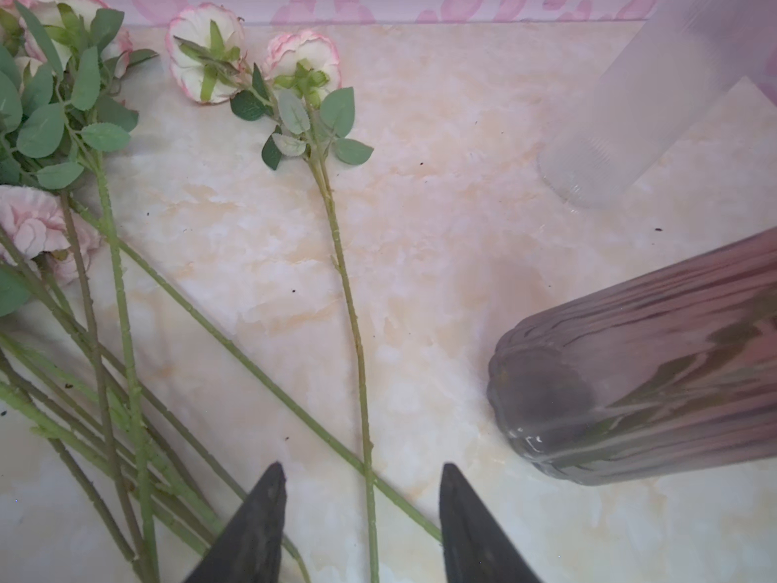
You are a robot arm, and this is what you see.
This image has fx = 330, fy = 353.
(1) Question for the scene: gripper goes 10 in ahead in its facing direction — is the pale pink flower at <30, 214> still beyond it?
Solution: no
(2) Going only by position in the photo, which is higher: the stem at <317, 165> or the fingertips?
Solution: the stem at <317, 165>
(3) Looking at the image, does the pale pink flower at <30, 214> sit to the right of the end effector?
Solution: no
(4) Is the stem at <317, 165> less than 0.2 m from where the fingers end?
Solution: no
